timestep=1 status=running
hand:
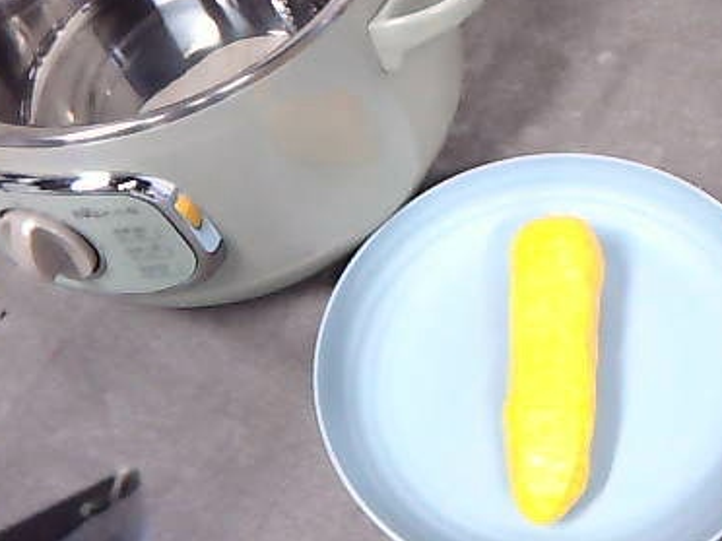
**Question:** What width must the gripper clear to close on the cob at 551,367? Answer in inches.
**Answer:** Just about 1.4 inches.

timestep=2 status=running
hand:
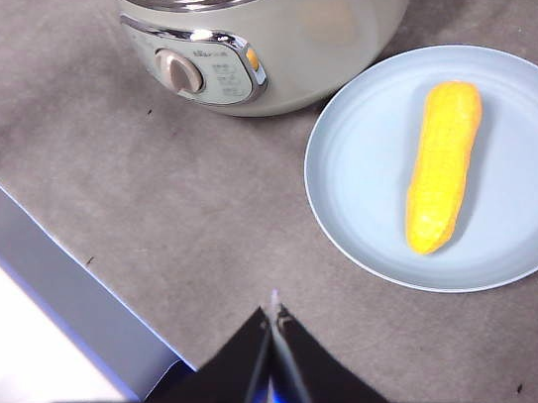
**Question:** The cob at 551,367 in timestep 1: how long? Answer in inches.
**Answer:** Probably 5.0 inches.

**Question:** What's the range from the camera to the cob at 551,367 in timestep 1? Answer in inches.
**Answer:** About 13.6 inches.

